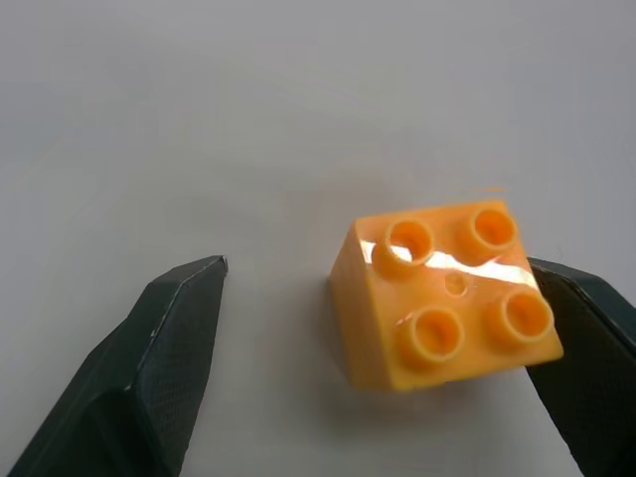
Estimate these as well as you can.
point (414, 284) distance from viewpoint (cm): 7.7
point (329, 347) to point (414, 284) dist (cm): 3.1
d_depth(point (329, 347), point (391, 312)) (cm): 2.2
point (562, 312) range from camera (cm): 7.8
